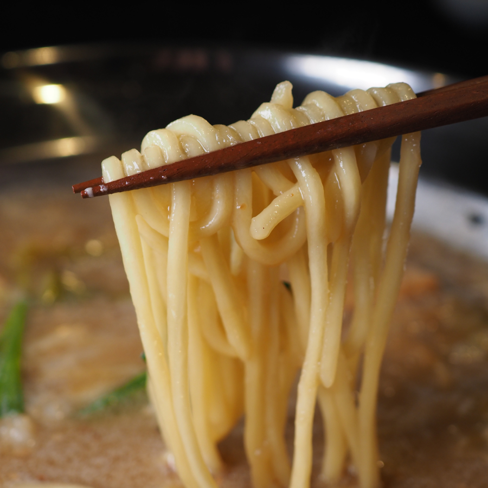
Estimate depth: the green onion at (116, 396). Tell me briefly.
In camera coordinates, the green onion at (116, 396) has a depth of 28.4 cm.
